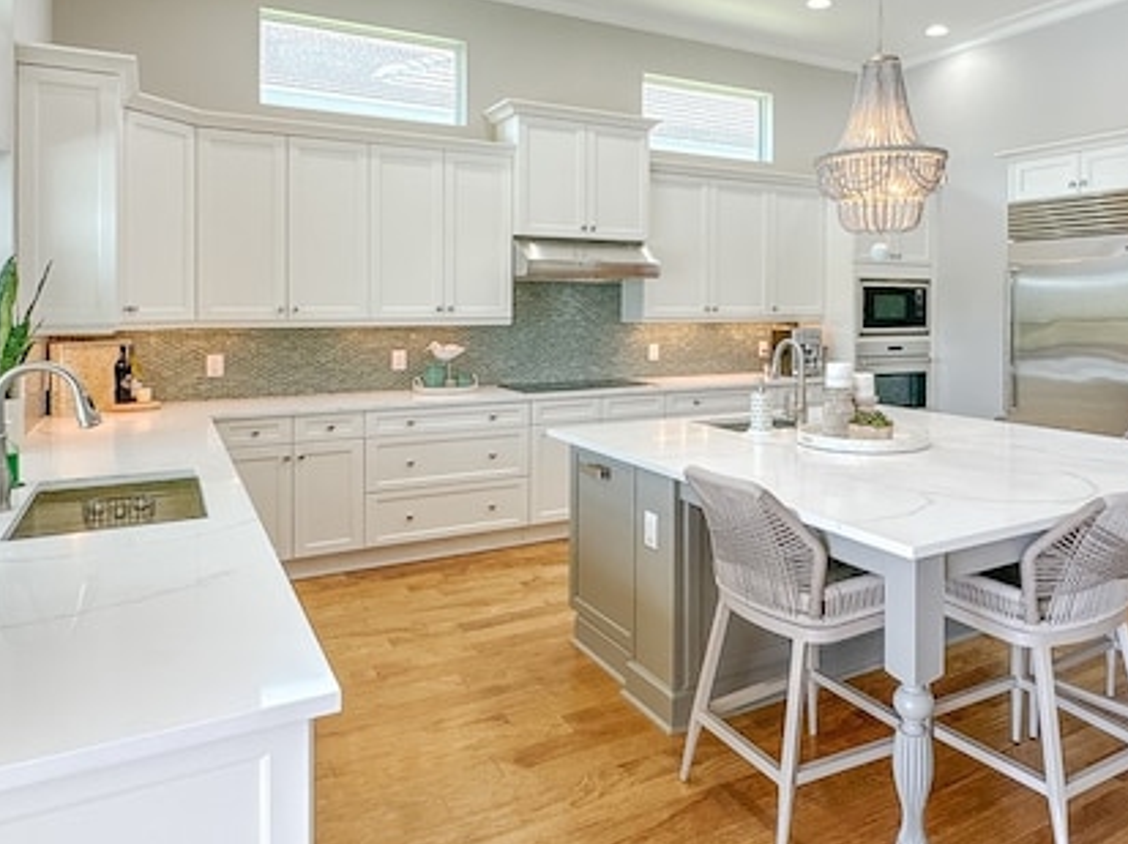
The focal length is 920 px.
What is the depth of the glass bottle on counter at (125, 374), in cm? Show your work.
Edge pixels: (120, 344), (125, 404)
True size ≈ 29.2 cm
Apparent size = √((125 − 120)² + (404 − 344)²) = 60 px
Distance = focal length × true size / apparent size = 920 × 29.2 / 60 = 447.7 cm
